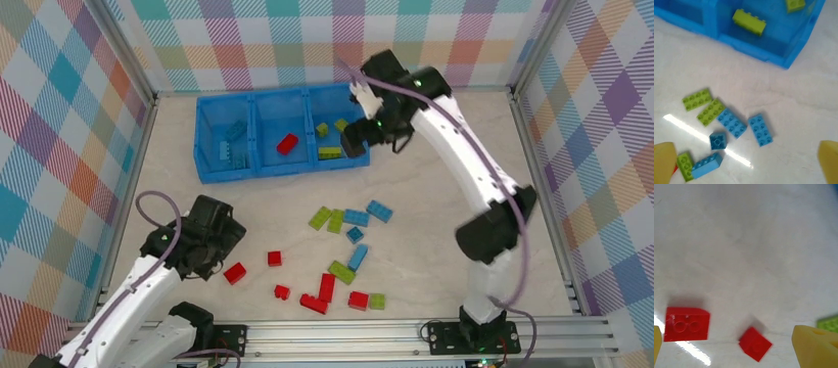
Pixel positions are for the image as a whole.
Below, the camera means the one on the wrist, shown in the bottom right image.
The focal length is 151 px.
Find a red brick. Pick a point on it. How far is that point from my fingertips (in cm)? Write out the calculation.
Where the fingertips would meet: at (726, 333), depth ≈ 9.3 cm
Red brick: at (686, 324), depth ≈ 16.1 cm
Forward = object depth − fingertip depth = 16.1 − 9.3 = 6.8 cm
Right of the fingertips ≈ -4.2 cm
Down from the fingertips ≈ 1.6 cm
Total distance = √(forward² + right² + down²) = √(6.8² + (-4.2)² + 1.6²) = 8.2 cm
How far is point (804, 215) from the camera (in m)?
0.216
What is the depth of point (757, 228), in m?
0.196
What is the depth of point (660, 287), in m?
0.169
